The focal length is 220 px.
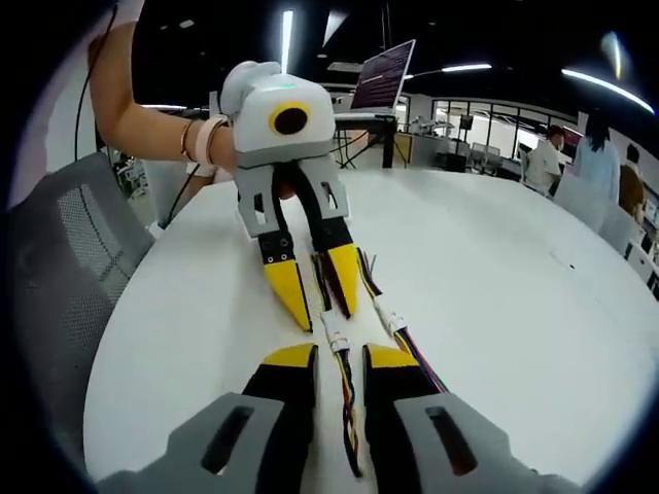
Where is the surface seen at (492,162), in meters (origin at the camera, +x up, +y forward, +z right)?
(1.856, 3.402, 3.261)

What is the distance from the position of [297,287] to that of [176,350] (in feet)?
0.33

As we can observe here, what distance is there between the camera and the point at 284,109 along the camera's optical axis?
0.11 m

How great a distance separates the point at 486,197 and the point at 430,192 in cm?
17.4

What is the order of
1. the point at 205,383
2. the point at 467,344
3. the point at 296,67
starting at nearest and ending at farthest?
the point at 205,383
the point at 467,344
the point at 296,67

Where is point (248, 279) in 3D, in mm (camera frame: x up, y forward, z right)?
(-25, 179, -76)

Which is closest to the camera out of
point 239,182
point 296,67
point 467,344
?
point 467,344

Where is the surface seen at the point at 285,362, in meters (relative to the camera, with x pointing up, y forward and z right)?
(-0.052, 0.090, -0.023)

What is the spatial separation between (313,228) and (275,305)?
2.50 inches

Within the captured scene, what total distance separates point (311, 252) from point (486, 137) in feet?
18.93

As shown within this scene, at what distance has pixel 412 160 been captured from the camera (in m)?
4.05

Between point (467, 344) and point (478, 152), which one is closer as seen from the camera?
point (467, 344)

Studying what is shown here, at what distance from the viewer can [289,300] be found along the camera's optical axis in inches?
5.18

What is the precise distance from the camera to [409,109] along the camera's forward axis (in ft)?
15.51

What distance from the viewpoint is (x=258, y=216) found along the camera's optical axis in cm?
15.3

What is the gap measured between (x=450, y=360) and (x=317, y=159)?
0.17 metres

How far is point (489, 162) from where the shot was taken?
3.48 m

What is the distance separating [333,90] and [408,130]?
2462 mm

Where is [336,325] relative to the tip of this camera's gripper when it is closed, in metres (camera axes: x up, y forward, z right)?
(0.005, 0.013, -0.011)

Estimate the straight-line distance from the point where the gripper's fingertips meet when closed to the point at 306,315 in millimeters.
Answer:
34

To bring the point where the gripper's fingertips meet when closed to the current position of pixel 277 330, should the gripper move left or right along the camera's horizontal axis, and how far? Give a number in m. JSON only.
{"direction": "left", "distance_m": 0.051}

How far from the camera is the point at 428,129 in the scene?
398.0 centimetres

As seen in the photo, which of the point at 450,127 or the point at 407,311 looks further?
the point at 450,127

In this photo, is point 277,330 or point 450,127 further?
point 450,127

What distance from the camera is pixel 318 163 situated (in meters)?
0.16

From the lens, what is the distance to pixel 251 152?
13.4 cm

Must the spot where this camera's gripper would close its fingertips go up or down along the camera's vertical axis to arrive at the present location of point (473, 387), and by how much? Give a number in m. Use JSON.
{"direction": "down", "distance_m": 0.027}
